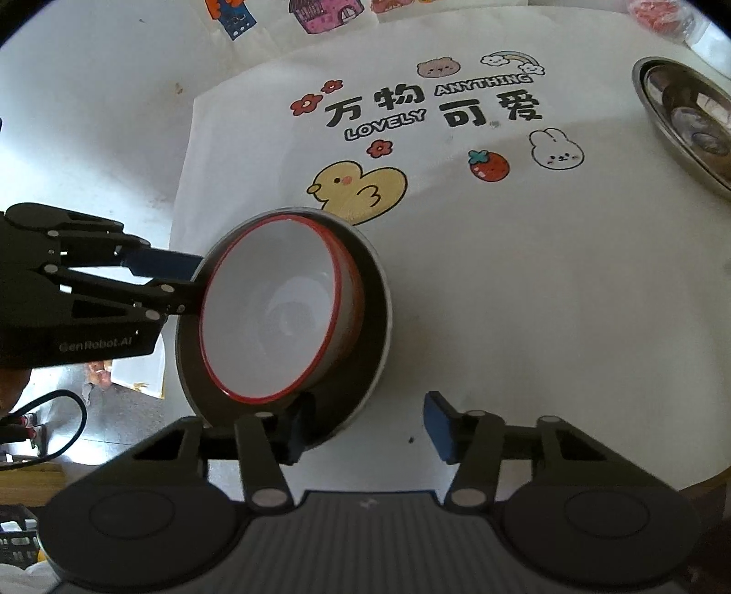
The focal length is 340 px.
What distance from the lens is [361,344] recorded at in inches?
5.28

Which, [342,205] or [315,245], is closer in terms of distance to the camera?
[315,245]

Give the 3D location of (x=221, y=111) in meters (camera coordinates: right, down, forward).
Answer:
(-0.173, -0.242, 0.316)

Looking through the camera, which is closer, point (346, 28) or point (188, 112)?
point (346, 28)

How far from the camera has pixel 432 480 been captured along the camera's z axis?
0.563 ft

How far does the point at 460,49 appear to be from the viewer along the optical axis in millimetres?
247

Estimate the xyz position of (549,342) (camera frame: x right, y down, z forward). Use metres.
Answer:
(0.102, 0.014, 0.171)

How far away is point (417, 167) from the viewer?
223 millimetres

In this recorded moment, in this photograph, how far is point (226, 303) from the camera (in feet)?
0.528

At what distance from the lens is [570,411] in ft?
0.519

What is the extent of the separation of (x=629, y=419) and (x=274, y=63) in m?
0.485

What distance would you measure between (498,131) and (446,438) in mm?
221

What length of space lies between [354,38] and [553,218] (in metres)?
0.309

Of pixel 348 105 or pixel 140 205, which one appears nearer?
pixel 348 105

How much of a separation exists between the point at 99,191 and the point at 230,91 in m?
0.368

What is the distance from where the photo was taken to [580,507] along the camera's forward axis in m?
0.046

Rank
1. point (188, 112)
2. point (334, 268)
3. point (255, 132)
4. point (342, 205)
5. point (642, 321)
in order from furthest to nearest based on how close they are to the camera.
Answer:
point (188, 112) → point (255, 132) → point (342, 205) → point (642, 321) → point (334, 268)

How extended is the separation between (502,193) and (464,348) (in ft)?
0.348

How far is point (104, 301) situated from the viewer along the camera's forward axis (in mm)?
106

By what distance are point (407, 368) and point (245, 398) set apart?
94 millimetres

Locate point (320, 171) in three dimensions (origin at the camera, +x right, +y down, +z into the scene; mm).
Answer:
(-37, -114, 246)

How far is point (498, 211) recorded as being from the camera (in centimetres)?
19.8

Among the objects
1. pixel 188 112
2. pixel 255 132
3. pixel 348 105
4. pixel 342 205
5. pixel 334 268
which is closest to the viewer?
pixel 334 268
